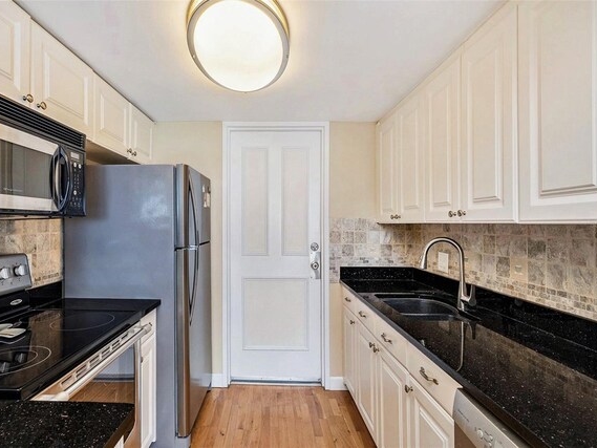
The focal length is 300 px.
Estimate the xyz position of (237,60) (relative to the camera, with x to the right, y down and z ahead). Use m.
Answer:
(-0.28, -0.75, 1.34)

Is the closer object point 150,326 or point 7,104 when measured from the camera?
point 7,104

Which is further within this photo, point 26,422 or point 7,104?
point 7,104

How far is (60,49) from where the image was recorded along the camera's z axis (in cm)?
138

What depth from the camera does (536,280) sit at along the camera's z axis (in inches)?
53.0

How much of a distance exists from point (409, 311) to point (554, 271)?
2.82 ft

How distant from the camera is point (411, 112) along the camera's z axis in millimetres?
1927

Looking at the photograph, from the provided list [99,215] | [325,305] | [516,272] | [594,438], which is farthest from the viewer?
[325,305]

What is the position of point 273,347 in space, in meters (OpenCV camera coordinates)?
(-0.22, 1.08, 2.58)

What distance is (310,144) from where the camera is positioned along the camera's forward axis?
259 centimetres

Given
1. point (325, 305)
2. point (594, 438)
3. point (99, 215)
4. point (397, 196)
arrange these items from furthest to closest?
point (325, 305), point (397, 196), point (99, 215), point (594, 438)

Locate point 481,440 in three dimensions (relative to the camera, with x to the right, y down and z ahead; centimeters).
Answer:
(49, 58, 81)

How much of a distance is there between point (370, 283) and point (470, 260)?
797mm

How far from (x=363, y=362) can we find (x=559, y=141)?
61.9 inches

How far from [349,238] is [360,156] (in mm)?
715

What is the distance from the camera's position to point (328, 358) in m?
2.52

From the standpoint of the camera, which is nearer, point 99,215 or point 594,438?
point 594,438

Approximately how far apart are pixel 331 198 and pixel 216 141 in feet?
3.61

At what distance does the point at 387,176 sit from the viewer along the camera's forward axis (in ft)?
7.58

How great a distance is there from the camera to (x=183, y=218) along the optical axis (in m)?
1.75

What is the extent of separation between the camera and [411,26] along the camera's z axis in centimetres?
133

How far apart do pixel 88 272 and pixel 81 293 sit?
0.45ft

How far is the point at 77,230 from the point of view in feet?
5.66
